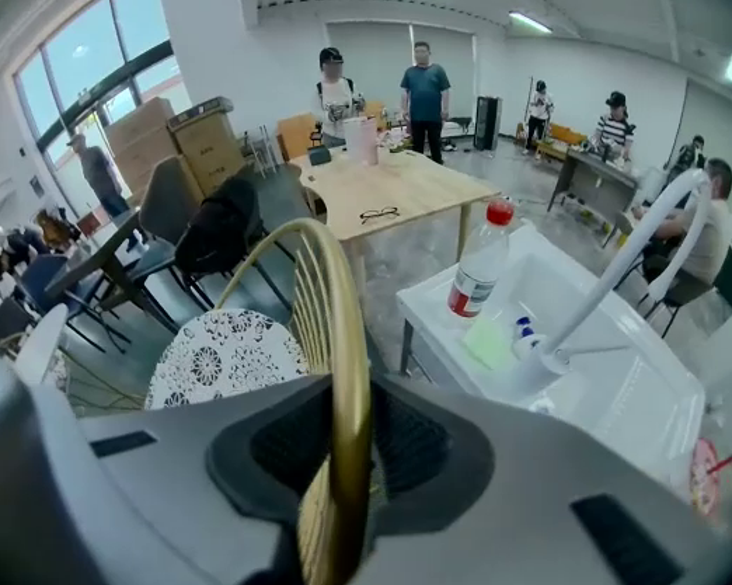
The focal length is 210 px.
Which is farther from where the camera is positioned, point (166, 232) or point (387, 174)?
point (387, 174)

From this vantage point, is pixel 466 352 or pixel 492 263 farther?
pixel 466 352

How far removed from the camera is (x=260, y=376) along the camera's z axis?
1.160 ft

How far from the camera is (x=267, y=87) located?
2369mm

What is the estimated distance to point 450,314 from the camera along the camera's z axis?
40.5 centimetres

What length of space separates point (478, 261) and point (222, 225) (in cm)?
78.8

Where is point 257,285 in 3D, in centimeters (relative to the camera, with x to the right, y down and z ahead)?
(-74.8, -4.2, 135.2)

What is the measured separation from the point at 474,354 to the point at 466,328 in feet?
0.167

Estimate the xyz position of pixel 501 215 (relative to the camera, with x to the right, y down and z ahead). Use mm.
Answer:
(196, -108, 265)

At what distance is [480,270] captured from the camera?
0.309 m

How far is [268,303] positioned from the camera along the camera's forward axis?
1.249 m

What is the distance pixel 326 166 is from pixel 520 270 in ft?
4.460

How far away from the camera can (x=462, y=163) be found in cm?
308.5

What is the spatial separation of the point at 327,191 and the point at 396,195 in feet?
1.249

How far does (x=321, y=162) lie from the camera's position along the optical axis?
1373 millimetres

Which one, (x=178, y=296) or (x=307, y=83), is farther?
(x=307, y=83)

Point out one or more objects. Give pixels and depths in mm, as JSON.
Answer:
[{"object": "wooden table", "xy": [393, 204], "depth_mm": 812}, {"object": "bottle", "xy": [478, 271], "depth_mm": 311}]

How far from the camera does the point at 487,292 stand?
0.332 meters
